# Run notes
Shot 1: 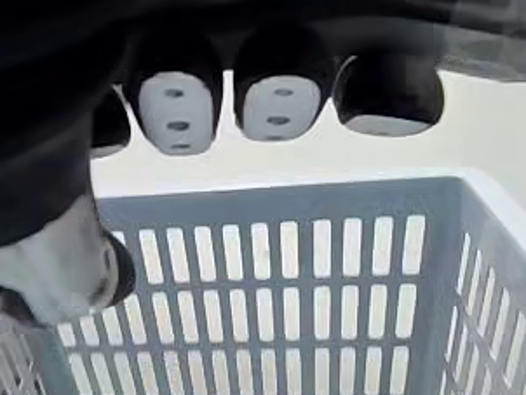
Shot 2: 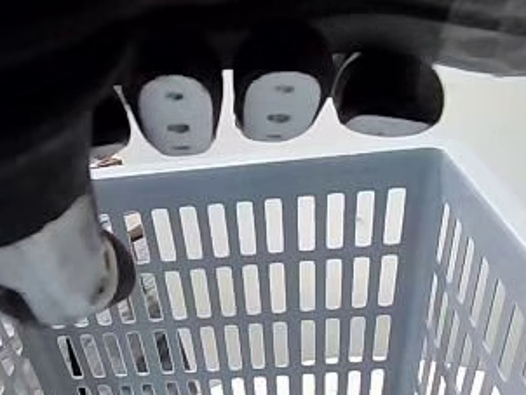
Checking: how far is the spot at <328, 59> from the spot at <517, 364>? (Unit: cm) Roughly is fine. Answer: 15
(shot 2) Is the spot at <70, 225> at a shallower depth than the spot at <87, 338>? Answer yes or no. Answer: yes
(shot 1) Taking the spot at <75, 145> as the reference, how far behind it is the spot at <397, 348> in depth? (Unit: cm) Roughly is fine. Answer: 26
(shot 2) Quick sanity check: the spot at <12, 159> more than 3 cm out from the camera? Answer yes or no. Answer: yes
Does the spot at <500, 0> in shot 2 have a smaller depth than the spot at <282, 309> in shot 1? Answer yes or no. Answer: yes
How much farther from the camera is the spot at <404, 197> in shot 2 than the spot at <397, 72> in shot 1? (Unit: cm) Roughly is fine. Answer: 18
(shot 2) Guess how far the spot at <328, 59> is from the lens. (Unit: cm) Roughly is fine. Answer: 9
